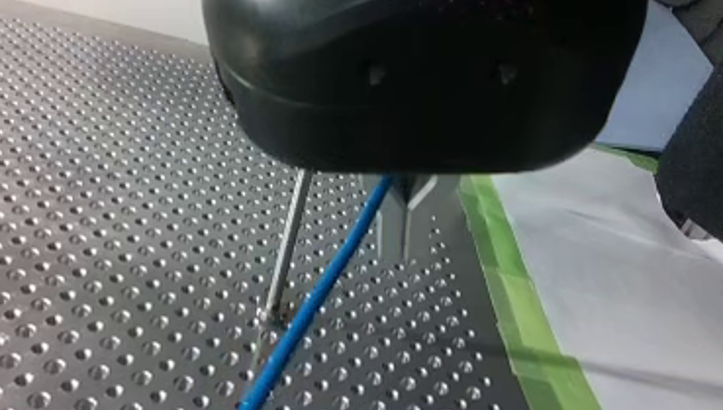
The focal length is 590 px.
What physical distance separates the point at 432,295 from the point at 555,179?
323mm

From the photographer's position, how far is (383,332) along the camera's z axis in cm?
36.5

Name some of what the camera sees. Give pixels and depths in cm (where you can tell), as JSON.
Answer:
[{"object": "slim metal post", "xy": [285, 244], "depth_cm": 32.5}, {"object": "thin blue cable", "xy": [316, 303]}]

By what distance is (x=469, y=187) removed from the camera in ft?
1.901

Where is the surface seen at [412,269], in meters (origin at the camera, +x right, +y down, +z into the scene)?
(0.037, 0.047, 0.432)

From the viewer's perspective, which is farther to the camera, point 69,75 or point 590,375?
point 69,75

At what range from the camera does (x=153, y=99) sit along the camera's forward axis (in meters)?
0.556

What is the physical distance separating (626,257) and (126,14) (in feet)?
2.254

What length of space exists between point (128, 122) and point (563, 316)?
384 mm

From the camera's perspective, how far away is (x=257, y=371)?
312mm

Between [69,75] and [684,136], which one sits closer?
[69,75]

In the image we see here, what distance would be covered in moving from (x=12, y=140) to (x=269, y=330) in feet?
0.833

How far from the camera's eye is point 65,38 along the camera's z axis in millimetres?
623

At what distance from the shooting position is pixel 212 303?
0.347m

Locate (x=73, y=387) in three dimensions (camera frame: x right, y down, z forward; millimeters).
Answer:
(-135, 85, 278)

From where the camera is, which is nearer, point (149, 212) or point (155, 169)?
point (149, 212)

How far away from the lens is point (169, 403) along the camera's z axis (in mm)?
282

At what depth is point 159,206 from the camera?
1.358ft
